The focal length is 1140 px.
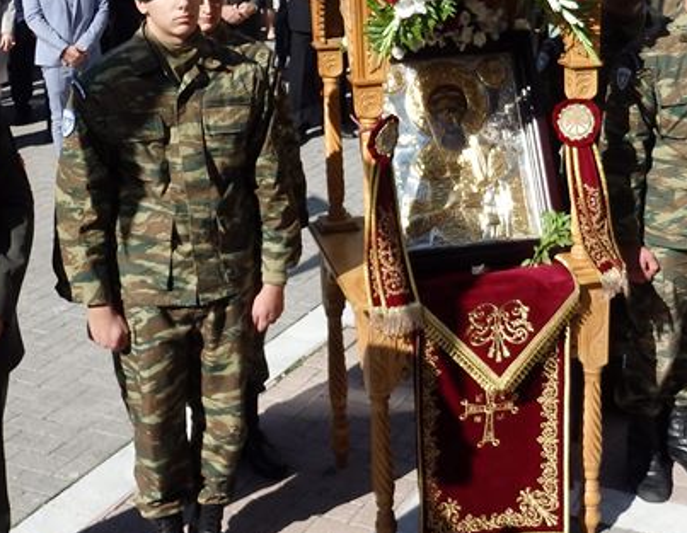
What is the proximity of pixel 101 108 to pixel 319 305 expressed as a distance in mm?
3169

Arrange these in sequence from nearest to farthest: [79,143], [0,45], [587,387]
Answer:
[79,143], [587,387], [0,45]

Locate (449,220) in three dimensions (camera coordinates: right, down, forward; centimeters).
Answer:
(41, -18, 445)

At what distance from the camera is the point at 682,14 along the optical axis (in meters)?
4.52

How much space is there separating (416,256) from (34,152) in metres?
6.34

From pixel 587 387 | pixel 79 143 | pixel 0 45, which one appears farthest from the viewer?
pixel 0 45

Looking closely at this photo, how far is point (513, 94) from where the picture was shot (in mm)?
4470

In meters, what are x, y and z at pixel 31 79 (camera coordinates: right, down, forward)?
(-3.09, -1.86, 11.08)

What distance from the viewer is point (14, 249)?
362 cm

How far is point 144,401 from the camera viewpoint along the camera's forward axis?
12.9 ft

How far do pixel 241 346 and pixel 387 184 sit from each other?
2.51 feet

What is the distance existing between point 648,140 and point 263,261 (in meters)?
1.68

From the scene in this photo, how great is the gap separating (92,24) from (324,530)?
18.1 feet

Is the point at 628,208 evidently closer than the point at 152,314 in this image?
No

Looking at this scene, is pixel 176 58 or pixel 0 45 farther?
pixel 0 45

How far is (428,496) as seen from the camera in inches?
166

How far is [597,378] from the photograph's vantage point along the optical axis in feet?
14.2

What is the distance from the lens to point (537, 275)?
4.18 metres

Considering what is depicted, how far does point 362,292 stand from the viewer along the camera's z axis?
4.23m

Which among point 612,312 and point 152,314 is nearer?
point 152,314

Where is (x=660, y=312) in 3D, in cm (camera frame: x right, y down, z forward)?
(126, 18, 468)

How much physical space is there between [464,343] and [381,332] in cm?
35

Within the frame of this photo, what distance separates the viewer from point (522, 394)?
428 centimetres
